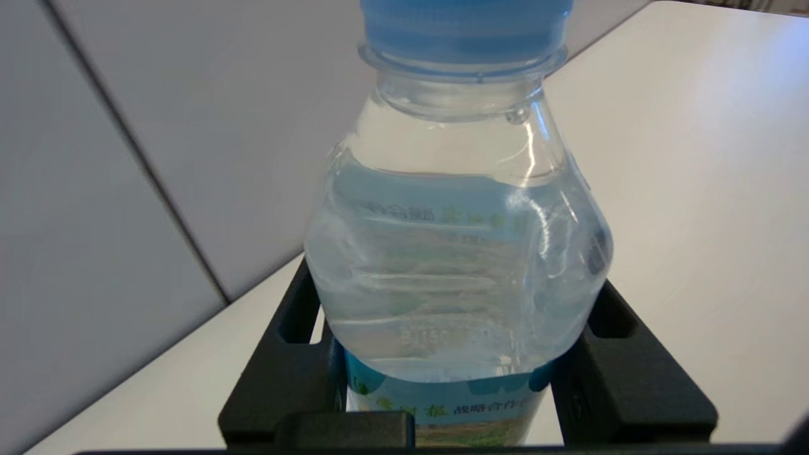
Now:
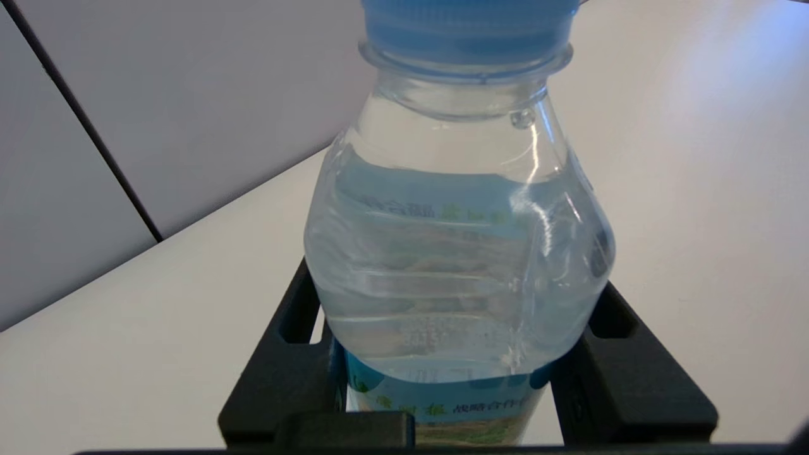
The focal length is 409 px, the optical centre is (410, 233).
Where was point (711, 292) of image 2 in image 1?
[754, 352]
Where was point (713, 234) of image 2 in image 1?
[751, 289]
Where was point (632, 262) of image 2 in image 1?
[672, 322]
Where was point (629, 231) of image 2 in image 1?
[666, 289]
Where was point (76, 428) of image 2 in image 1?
out of view
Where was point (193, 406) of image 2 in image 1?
out of view
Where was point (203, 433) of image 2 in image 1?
out of view
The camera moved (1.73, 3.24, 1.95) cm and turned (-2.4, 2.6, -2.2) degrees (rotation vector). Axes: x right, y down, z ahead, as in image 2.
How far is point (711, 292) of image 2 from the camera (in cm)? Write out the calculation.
Same point in image 1: (754, 352)
Lens distortion: small
Corrected for the turn = (754, 352) rotated by (2.4, -2.6, 2.2) degrees = (716, 342)
Shift in y = 342 - 292 = 50 px
Pixels from centre = 342 - 233 = 109 px
Depth = (focal length × move down - pixels from centre × move ahead) / shift = (409 × 3.24 - 109 × 1.95) / 50 = (1325.16 - 212.55) / 50 = 1112.61 / 50 = 22.3 cm
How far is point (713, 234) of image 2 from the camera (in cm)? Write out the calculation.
Same point in image 1: (751, 289)
Lens distortion: small
Corrected for the turn = (751, 289) rotated by (2.4, -2.6, 2.2) degrees = (717, 282)
Shift in y = 282 - 234 = 48 px
Pixels from centre = 282 - 233 = 49 px
Depth = (focal length × move down - pixels from centre × move ahead) / shift = (409 × 3.24 - 49 × 1.95) / 48 = (1325.16 - 95.55) / 48 = 1229.61 / 48 = 25.6 cm
